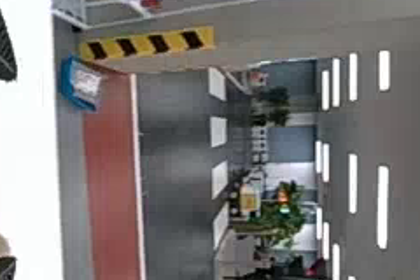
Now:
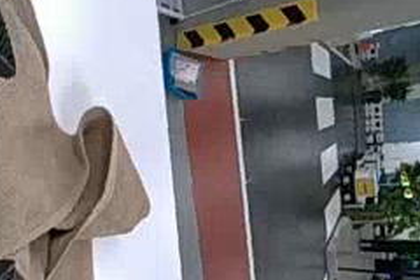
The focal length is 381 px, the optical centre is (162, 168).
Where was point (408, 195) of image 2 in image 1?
[284, 210]
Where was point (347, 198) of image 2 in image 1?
[234, 212]
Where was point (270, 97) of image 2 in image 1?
[169, 113]
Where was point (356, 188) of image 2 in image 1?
[241, 202]
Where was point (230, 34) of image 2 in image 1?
[132, 50]
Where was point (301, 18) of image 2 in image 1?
[199, 44]
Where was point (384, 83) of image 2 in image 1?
[269, 108]
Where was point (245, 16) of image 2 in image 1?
[148, 35]
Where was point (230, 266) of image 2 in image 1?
[122, 278]
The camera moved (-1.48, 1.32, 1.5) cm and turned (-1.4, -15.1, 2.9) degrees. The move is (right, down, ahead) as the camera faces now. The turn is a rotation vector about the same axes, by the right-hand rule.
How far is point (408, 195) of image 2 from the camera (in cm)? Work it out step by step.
In image 1: (284, 210)
Lens distortion: small
Corrected for the turn = (284, 210) rotated by (1.4, 15.1, -2.9) degrees = (410, 196)
Parallax in x = 410 − 408 = 2 px, too small to triangulate
Estimated depth ≈ 785.5 cm
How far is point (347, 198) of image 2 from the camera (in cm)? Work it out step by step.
In image 1: (234, 212)
Lens distortion: small
Corrected for the turn = (234, 212) rotated by (1.4, 15.1, -2.9) degrees = (348, 199)
Parallax in x = 348 − 347 = 1 px, too small to triangulate
Estimated depth ≈ 815.4 cm
